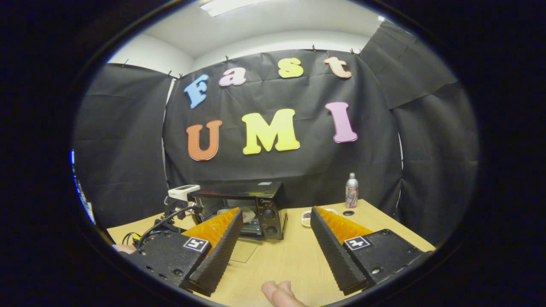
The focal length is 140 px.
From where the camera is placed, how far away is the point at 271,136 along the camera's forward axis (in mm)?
861

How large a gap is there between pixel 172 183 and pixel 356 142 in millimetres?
1434

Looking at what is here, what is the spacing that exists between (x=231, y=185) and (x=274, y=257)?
384 millimetres

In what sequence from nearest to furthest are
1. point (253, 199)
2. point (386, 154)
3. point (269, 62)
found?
point (253, 199), point (386, 154), point (269, 62)

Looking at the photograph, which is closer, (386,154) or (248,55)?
(386,154)

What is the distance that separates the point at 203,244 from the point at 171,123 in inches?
49.12

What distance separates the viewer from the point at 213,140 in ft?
2.889

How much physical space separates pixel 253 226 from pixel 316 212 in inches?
14.87

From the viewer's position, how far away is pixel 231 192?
1.471ft

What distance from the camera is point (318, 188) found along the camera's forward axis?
31.14 inches

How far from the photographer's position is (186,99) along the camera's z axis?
0.913 m

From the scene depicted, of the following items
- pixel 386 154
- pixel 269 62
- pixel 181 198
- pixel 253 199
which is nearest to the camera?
pixel 253 199

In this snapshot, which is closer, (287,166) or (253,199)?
(253,199)

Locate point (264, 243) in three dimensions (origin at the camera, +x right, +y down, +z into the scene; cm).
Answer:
(-3.3, 33.0, 37.2)

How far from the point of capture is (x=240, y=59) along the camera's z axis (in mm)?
897

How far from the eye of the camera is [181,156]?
88.2 centimetres

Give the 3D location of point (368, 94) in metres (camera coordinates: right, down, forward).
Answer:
(0.714, -0.540, 0.750)

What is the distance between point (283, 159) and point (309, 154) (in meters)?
0.164

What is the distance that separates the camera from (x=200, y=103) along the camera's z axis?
2.974 feet

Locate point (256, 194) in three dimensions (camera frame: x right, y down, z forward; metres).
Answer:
(-0.054, 0.130, 0.405)

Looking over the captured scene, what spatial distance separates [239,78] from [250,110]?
1.155 ft

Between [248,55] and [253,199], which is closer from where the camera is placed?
[253,199]

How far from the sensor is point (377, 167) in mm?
729
